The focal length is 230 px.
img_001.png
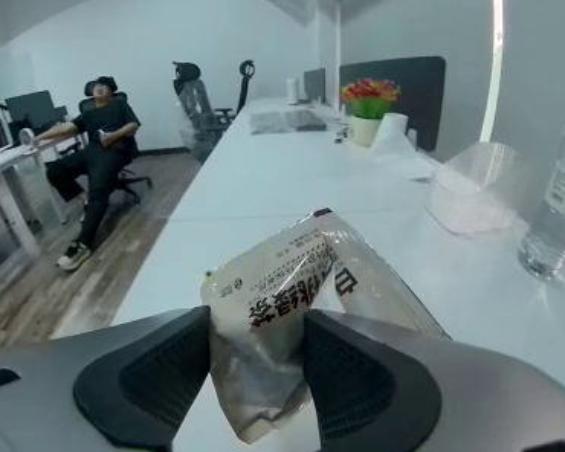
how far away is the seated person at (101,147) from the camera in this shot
It's 1.49m away.
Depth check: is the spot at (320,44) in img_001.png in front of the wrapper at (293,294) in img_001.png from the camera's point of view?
nope
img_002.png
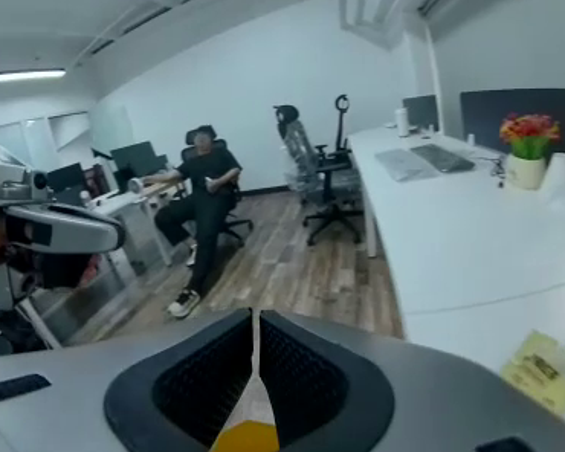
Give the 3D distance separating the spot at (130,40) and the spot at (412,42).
About 4.34m apart.
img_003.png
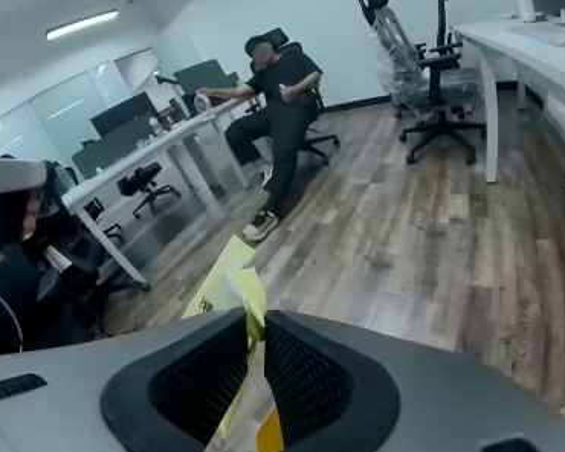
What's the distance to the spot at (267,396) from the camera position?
Close to 0.72m.
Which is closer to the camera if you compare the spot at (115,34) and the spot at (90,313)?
Looks like the spot at (90,313).
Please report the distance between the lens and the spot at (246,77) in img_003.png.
Around 3.17m.
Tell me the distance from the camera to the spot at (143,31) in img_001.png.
2.07m, roughly.
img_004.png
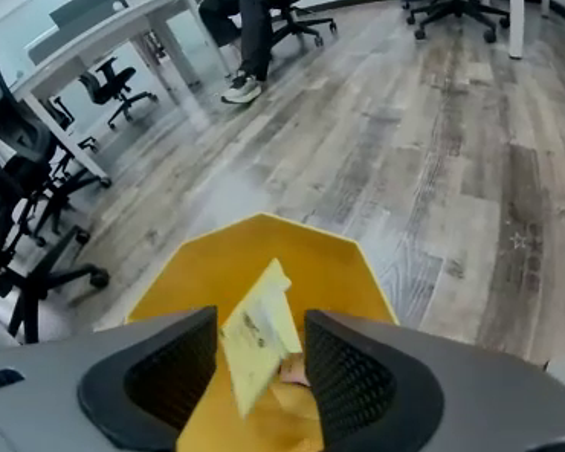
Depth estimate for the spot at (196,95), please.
Maybe 1.52m.
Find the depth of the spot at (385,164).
0.56m, roughly.
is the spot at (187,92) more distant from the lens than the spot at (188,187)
yep
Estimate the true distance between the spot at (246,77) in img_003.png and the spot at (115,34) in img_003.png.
Straight line: 2.69m.
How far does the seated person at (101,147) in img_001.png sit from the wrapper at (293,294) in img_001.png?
Around 2.13m, point to point.
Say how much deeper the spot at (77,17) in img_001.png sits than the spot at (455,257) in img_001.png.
The spot at (77,17) in img_001.png is farther by 1.46m.
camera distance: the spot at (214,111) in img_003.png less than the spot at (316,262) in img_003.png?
nope
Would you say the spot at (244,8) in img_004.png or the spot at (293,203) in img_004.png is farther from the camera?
The more distant is the spot at (244,8) in img_004.png.
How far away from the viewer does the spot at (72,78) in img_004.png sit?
Around 1.08m.
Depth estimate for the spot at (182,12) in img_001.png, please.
Approximately 2.03m.
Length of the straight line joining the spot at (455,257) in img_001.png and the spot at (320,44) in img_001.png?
That's roughly 2.33m.
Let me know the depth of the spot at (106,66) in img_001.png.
It's 2.22m away.
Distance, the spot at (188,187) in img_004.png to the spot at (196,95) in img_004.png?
That's roughly 1.17m.
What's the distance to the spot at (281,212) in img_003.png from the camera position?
The camera is 1.55m from the spot at (281,212) in img_003.png.
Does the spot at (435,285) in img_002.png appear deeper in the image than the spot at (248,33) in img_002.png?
nope
